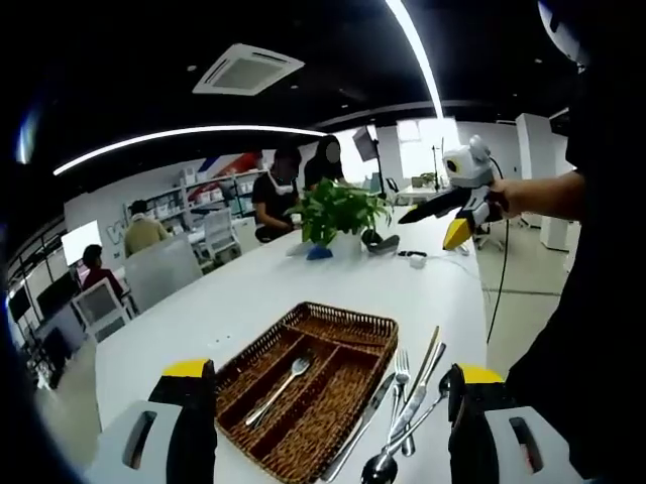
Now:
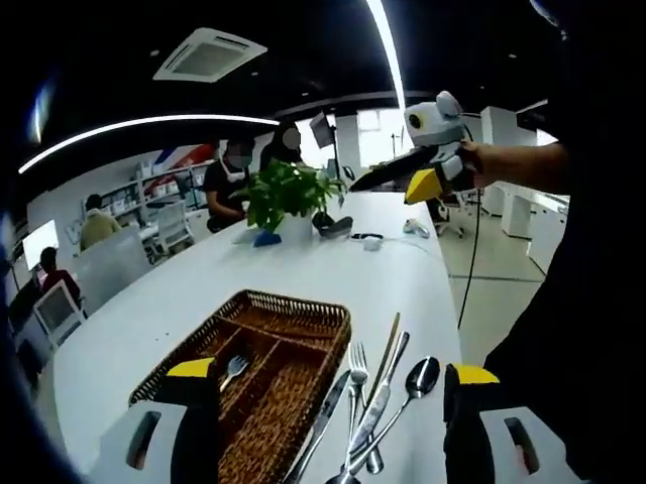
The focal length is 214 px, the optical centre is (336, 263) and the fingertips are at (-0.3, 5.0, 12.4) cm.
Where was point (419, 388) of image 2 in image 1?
[449, 389]
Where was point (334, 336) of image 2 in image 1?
[384, 344]
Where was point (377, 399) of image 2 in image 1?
[415, 397]
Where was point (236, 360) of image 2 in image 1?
[299, 361]
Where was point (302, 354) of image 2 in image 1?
[356, 358]
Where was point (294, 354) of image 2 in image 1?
[349, 358]
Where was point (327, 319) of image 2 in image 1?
[378, 329]
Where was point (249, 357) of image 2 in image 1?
[310, 359]
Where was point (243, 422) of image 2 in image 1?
[303, 412]
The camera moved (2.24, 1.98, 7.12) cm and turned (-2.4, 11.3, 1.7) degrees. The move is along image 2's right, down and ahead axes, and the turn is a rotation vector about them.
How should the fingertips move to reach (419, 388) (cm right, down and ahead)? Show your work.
Same point in image 1: (449, 389)
Lens distortion: too large to triangulate
Depth by eye ≈ 23.3 cm
Right of the camera ≈ 11.1 cm
Down from the camera ≈ 16.6 cm
From the fingertips = (right, down, depth) - fingertips = (11.1, 16.6, 23.3) - (-0.3, 5.0, 12.4) = (11.4, 11.6, 10.9) cm
If I closed now, would that point be between the fingertips? no
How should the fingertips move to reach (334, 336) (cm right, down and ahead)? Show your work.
Same point in image 1: (384, 344)
Lens distortion: small
Without the rotation = (384, 344) rotated by (2.4, -11.3, -1.7) degrees = (343, 331)
Parallax in x = 343 - 334 = 9 px, too small to triangulate
Depth by eye ≈ 35.8 cm
Right of the camera ≈ -0.3 cm
Down from the camera ≈ 12.8 cm
From the fingertips = (right, down, depth) - fingertips = (-0.3, 12.8, 35.8) - (-0.3, 5.0, 12.4) = (0.0, 7.8, 23.4) cm
If I closed now, would that point be between the fingertips? no
